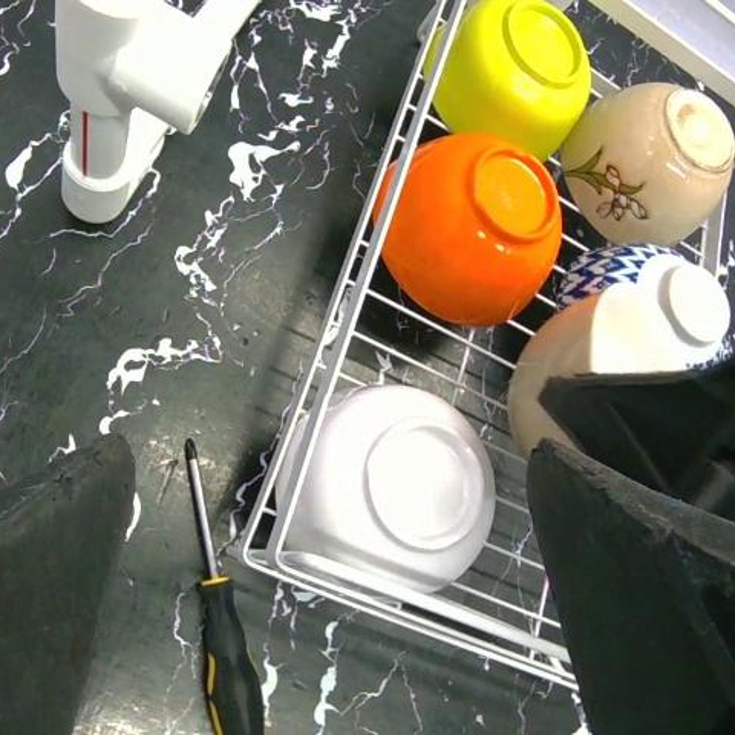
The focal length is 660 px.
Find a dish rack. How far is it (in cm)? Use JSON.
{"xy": [385, 343], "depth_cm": 41.5}
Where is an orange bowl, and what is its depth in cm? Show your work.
Location: (473, 236)
Edges: (444, 318), (508, 143)
Size in pixels = √((508 - 444)² + (318 - 143)²) = 186 px
Real size ≈ 10.0 cm
Depth = focal length · real size / size in pixels = 660 · 10.0 / 186 = 35.5 cm
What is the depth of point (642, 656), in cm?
9.5
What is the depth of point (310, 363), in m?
0.39
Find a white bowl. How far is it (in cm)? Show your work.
Location: (392, 513)
Edges: (369, 572), (408, 388)
Size in pixels = √((408 - 369)² + (572 - 388)²) = 188 px
Real size ≈ 8.7 cm
Depth = focal length · real size / size in pixels = 660 · 8.7 / 188 = 30.5 cm
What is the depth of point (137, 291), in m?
0.36
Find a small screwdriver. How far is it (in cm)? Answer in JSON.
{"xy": [235, 705], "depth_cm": 31.2}
